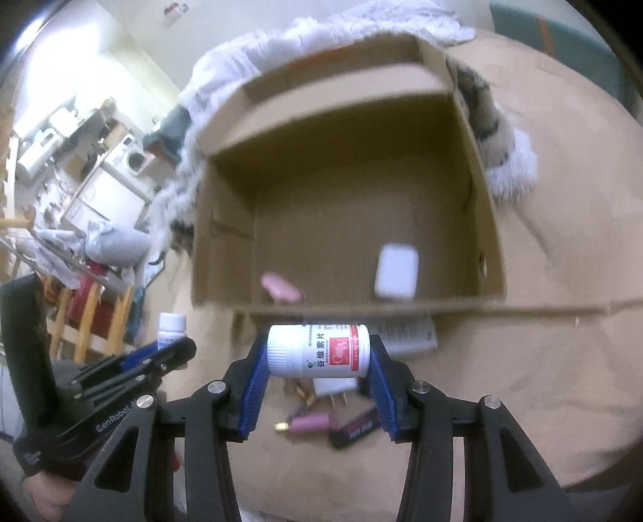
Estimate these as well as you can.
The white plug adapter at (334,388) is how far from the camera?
21.0 centimeters
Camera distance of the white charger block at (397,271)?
23.2 centimeters
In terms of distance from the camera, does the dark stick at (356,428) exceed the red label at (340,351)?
Yes
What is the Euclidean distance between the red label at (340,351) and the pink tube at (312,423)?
14.4 centimeters
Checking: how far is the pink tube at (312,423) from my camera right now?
20.3 centimeters
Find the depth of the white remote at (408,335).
20.3 centimeters
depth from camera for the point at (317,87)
25.2 centimeters
